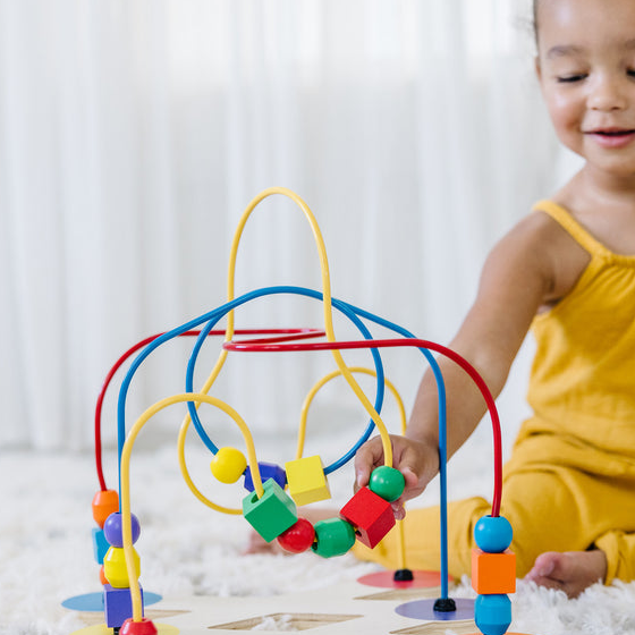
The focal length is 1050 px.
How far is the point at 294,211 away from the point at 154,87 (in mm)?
369

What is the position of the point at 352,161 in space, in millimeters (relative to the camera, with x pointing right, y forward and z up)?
(68, 2057, 304)

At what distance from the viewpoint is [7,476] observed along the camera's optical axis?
5.29ft

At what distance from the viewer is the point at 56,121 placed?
213 cm

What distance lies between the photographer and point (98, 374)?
206 centimetres

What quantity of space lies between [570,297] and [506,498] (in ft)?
0.71

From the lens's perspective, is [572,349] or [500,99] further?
[500,99]

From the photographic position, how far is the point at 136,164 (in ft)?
6.86

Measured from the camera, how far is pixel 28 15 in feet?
6.90

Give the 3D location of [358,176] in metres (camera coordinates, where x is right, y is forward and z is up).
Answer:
(0.08, 2.05, 0.27)

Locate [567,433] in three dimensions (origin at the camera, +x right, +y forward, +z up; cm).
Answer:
(26, 107, -12)

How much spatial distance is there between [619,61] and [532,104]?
3.41 feet

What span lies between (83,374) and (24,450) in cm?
19

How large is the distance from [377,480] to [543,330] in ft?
1.58

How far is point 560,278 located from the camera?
1.05 metres

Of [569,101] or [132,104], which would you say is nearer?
[569,101]

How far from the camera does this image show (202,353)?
2066mm

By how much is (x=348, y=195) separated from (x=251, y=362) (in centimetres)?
37

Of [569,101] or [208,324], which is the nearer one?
[208,324]

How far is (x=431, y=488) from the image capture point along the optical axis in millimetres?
1461

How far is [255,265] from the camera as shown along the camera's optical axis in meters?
2.04

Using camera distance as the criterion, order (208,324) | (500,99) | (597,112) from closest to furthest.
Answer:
(208,324) → (597,112) → (500,99)

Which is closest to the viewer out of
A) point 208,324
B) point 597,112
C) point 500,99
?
point 208,324
